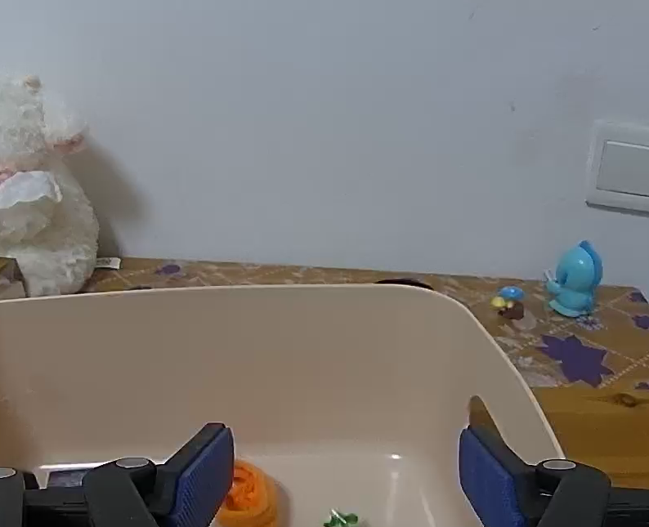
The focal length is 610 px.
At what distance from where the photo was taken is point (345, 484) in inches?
13.49

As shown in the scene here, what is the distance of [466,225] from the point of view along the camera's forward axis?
606 mm

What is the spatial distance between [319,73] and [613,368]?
1.231 ft

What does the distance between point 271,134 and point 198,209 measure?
0.374 ft

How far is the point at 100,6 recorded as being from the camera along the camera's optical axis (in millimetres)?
547

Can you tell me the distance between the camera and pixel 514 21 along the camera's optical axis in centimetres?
51.8

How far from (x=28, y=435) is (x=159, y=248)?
33.8cm

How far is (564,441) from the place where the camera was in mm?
381

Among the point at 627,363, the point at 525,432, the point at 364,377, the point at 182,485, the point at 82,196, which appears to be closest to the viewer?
the point at 182,485

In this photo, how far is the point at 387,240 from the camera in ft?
2.04

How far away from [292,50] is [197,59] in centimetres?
9.4

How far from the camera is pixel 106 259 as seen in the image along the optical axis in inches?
25.46

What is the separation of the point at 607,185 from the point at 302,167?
309 mm

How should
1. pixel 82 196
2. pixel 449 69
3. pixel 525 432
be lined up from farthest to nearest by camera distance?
pixel 82 196
pixel 449 69
pixel 525 432

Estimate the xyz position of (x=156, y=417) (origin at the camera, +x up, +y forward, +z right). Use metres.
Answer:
(-0.091, 0.348, -0.101)

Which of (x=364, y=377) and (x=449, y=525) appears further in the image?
(x=364, y=377)

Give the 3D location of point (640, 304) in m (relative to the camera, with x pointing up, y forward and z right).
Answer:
(-0.039, 0.564, 0.322)

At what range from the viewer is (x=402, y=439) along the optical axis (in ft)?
1.17

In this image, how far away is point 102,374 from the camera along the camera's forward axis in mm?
334

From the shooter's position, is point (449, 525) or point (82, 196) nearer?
point (449, 525)

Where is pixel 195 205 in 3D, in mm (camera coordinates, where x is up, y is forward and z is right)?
(61, 628, -135)

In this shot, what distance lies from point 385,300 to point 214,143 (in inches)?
13.10

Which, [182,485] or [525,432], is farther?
[525,432]
